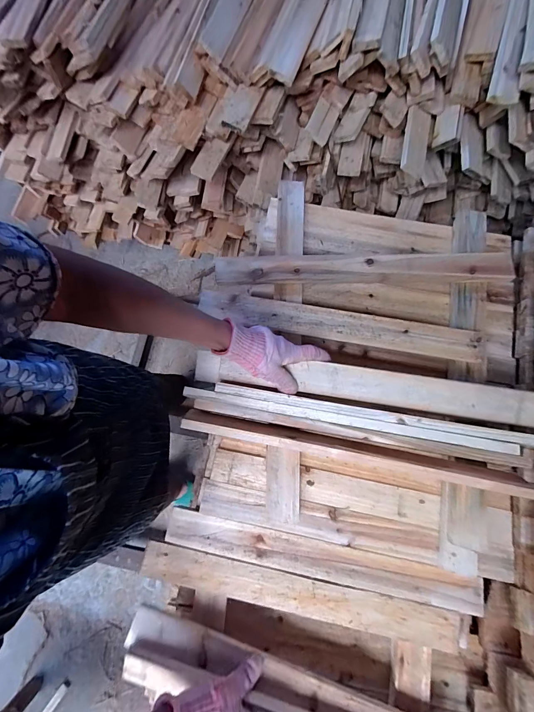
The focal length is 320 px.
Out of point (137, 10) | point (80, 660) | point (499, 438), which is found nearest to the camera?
point (499, 438)

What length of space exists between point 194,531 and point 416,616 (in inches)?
14.11

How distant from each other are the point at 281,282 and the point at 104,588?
126.5 cm

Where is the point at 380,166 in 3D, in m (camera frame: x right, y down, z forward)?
(0.283, -0.473, 0.801)

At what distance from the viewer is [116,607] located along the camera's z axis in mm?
1120

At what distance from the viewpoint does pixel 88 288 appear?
36.7cm

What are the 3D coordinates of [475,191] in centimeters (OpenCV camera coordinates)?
(54.5, -43.0, 83.9)

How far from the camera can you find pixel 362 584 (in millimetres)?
492

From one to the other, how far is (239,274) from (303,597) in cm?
53.8

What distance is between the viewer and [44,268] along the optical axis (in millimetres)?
291

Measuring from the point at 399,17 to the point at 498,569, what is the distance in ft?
3.279

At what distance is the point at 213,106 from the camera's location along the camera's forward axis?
719 mm

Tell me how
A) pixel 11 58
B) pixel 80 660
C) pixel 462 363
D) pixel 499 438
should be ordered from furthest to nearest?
pixel 80 660
pixel 11 58
pixel 462 363
pixel 499 438

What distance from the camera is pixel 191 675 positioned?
1.477 feet

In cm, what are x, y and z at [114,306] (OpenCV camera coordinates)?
(-18.4, -6.0, 38.6)

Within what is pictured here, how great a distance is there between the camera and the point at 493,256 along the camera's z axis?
1.917 ft

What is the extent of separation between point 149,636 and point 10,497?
39.7 cm

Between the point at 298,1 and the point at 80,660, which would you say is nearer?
the point at 298,1

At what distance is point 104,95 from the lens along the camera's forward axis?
0.700 m

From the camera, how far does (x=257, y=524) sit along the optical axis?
518 millimetres

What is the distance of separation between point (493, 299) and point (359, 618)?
59.4 cm

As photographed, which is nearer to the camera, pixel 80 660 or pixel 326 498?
pixel 326 498

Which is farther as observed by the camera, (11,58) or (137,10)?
(137,10)
